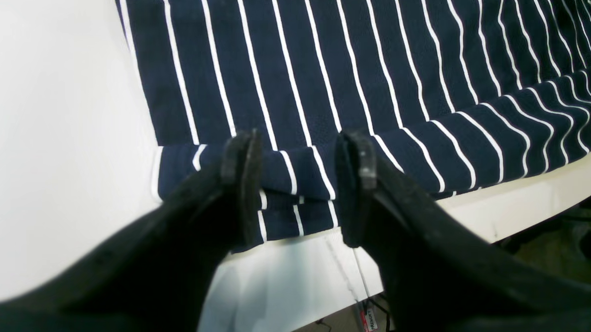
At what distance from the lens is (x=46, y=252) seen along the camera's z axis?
172 mm

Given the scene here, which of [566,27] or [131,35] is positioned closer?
[131,35]

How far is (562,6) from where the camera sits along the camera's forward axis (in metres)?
0.277

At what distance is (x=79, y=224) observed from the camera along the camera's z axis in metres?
0.177

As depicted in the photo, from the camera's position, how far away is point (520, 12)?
26.2 cm

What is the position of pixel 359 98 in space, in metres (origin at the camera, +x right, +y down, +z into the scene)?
(0.054, -0.056, 0.224)

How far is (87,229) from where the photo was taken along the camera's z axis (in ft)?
0.583

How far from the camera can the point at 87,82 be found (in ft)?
0.618

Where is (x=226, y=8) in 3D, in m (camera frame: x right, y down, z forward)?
(-0.053, -0.121, 0.209)

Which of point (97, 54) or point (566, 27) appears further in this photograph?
point (566, 27)

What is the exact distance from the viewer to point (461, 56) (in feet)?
0.813

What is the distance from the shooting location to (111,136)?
0.187 metres

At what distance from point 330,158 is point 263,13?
0.414 ft

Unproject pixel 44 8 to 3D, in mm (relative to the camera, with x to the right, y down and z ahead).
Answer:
(-174, -110, 188)

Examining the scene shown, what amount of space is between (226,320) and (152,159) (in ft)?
0.407

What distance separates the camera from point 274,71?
0.697 ft

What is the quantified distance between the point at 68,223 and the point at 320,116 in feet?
0.620

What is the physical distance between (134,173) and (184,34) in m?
0.108

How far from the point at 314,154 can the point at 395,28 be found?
137 millimetres
